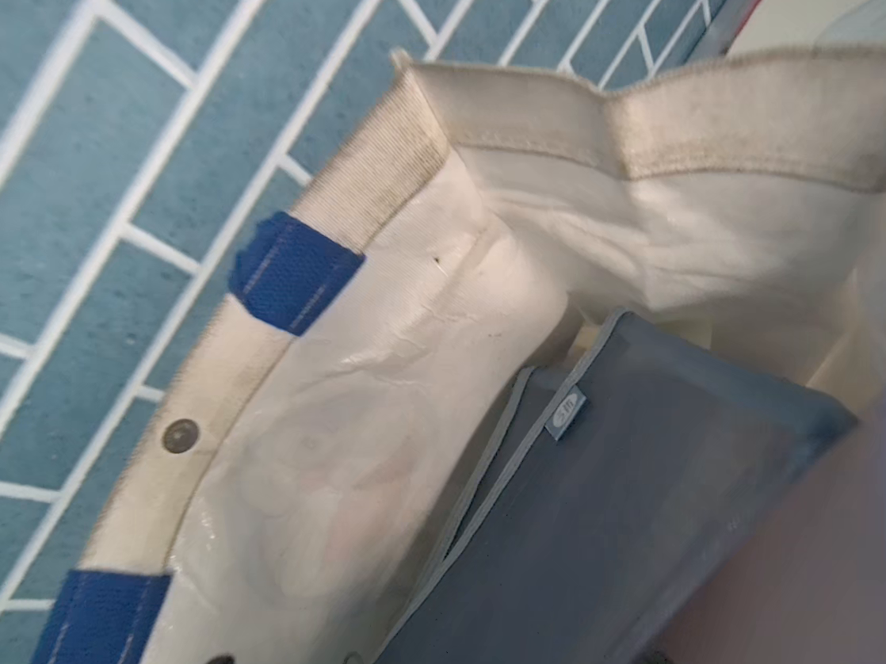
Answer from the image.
sideways offset of the bag at 803,201 from fingertips (cm; count right as positive): +8.9
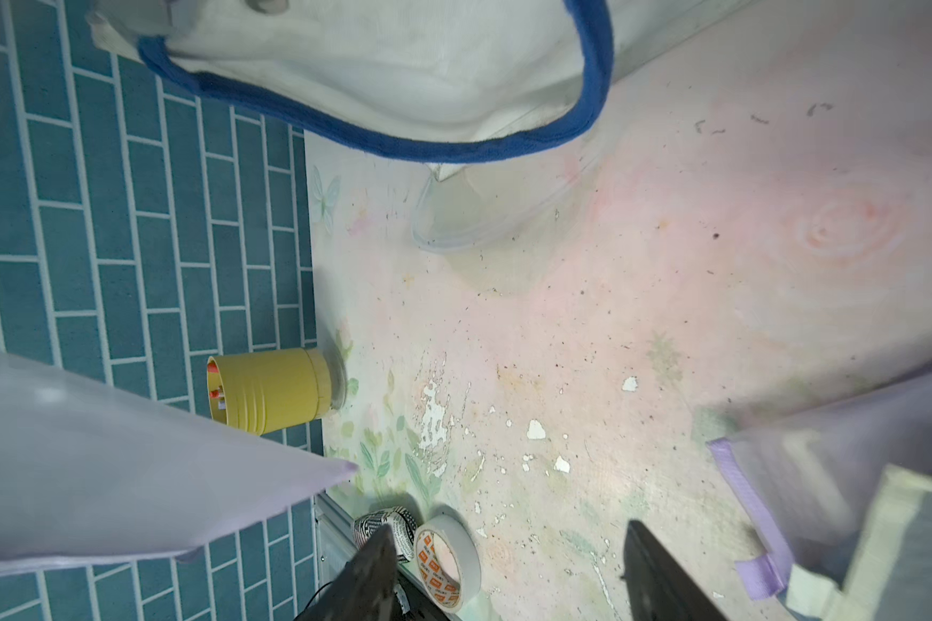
sideways offset of the tape at 447,568 from fingertips (cm; positive means right): -6.1
